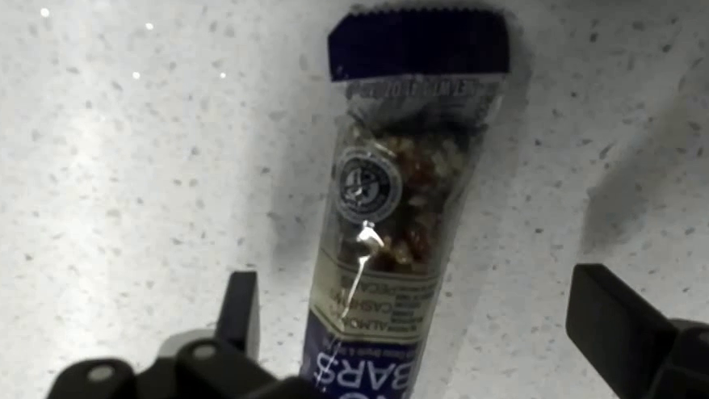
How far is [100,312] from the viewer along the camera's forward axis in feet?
0.59

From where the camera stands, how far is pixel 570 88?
162 mm

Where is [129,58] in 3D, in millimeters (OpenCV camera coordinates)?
(-58, -36, 149)

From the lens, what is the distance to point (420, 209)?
15.5cm

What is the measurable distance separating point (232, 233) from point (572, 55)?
0.340 feet

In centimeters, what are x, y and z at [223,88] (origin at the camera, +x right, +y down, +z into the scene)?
(-3.5, -2.9, 15.4)

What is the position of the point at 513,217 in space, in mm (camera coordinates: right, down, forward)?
(46, 5, 177)

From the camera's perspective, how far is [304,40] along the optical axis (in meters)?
0.15

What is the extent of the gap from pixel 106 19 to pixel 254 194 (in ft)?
0.19

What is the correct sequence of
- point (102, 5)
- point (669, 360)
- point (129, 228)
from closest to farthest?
point (669, 360), point (102, 5), point (129, 228)

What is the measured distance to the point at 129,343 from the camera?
0.18 meters

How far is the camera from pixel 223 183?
0.17 m

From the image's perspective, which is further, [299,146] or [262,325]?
[262,325]

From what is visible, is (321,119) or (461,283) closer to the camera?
(321,119)

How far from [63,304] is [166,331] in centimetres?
3.3

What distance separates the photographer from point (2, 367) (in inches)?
7.29

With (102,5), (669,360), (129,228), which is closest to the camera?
(669,360)

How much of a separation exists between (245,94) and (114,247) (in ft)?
0.20

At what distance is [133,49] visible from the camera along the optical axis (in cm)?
14.8

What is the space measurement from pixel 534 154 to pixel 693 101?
0.04 meters

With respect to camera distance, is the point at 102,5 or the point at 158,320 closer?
the point at 102,5

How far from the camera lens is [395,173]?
0.15 metres

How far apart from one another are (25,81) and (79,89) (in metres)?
0.01
